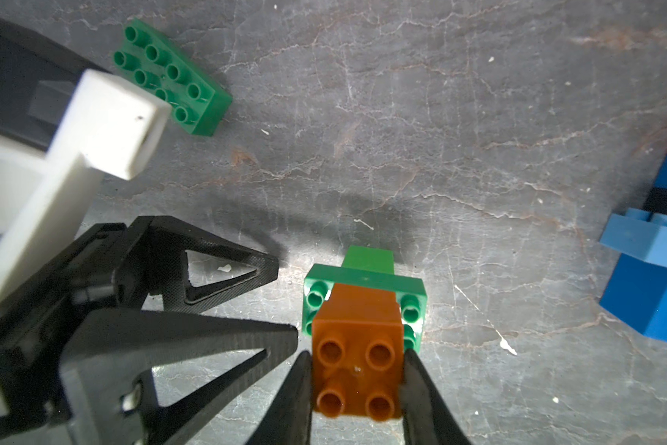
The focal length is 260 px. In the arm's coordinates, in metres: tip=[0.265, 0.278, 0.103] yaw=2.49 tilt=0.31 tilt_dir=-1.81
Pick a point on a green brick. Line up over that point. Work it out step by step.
Green brick: pixel (150, 61)
Going straight down, the gripper lands at: (358, 361)
Error right in the image ~ -0.137 m
Error up in the image ~ 0.124 m
Image right, in the arm's axes = (cos(yaw), sin(yaw)) = (cos(2.49), sin(2.49)) = (-0.795, 0.606)
Image up, in the arm's axes = (-sin(yaw), cos(yaw)) = (-0.606, -0.795)
Move = error right * image right + error up * image up = -0.137 * (-0.795, 0.606) + 0.124 * (-0.606, -0.795) = (0.034, -0.182) m
Target = tip + move = (0.265, 0.278) + (0.034, -0.182) = (0.299, 0.096) m
Length of the move = sqrt(0.034**2 + (-0.182)**2) = 0.185 m
Lined up before moving (within 0.02 m)? 0.185 >= 0.02, so no
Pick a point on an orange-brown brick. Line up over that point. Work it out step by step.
Orange-brown brick: pixel (357, 330)
Going straight down, the gripper lands at: (358, 361)
Error right in the image ~ 0.000 m
Error up in the image ~ 0.016 m
Image right, in the arm's axes = (cos(yaw), sin(yaw)) = (cos(2.49), sin(2.49)) = (-0.795, 0.606)
Image up, in the arm's axes = (-sin(yaw), cos(yaw)) = (-0.606, -0.795)
Move = error right * image right + error up * image up = 0.000 * (-0.795, 0.606) + 0.016 * (-0.606, -0.795) = (-0.010, -0.013) m
Target = tip + move = (0.265, 0.278) + (-0.010, -0.013) = (0.255, 0.265) m
Length of the move = sqrt((-0.010)**2 + (-0.013)**2) = 0.016 m
Lined up before moving (within 0.02 m)? 0.016 < 0.02, so yes
